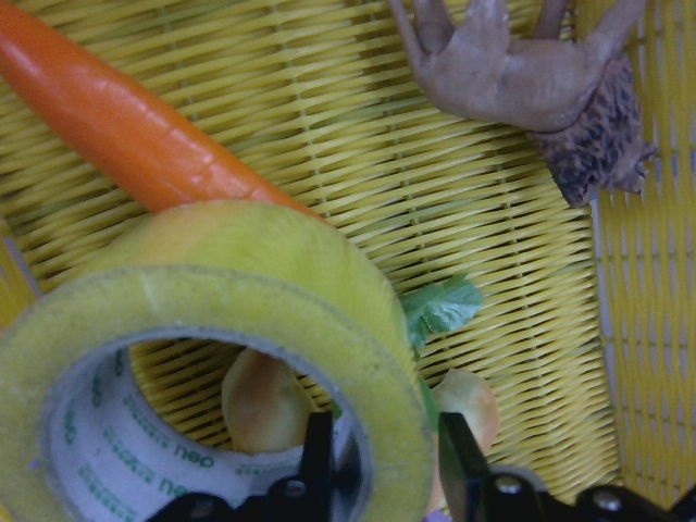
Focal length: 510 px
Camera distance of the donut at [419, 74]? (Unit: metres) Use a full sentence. I can't find the donut in this picture.
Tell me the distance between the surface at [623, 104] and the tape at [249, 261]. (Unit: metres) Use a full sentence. The actual distance between the surface at [623, 104] and the tape at [249, 261] is close to 0.142 m.
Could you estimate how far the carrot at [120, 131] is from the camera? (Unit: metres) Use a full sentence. The scene depth at the carrot at [120, 131] is 0.144 m.
